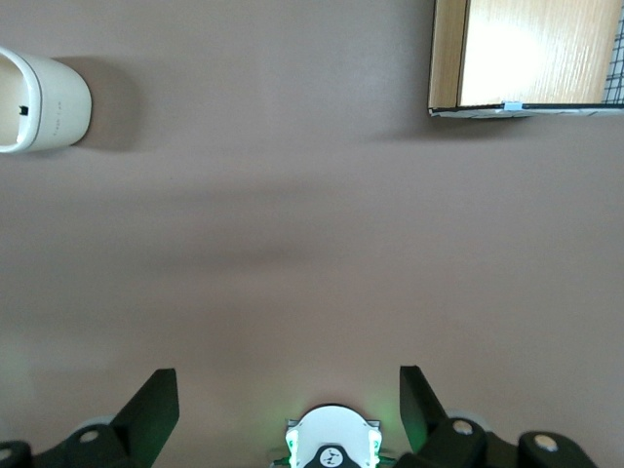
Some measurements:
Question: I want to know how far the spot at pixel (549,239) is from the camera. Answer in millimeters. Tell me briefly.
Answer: The distance between the lens and the spot at pixel (549,239) is 617 mm.

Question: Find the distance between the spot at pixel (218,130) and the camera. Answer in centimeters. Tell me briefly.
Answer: The spot at pixel (218,130) sits 59.0 cm from the camera.

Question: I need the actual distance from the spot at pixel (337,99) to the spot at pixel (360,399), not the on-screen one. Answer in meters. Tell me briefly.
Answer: distance from the spot at pixel (337,99) to the spot at pixel (360,399) is roughly 0.550 m

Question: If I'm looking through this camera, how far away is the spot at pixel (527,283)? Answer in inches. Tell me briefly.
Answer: In camera coordinates, the spot at pixel (527,283) has a depth of 25.2 in.

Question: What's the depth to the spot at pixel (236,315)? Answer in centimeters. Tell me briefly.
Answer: The spot at pixel (236,315) appears at a camera distance of 68.4 cm.

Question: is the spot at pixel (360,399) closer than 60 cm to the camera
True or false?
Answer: false

